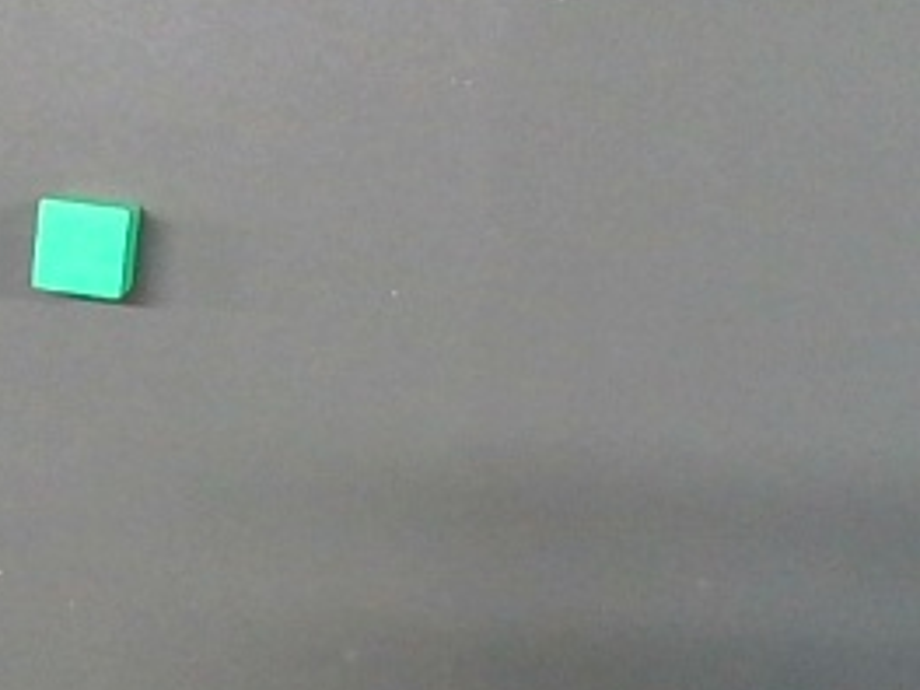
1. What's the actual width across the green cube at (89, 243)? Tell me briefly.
The green cube at (89, 243) is approximately 3.9 centimeters in width.
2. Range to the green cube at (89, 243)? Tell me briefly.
In this image, the depth of the green cube at (89, 243) is roughly 53.6 centimeters.
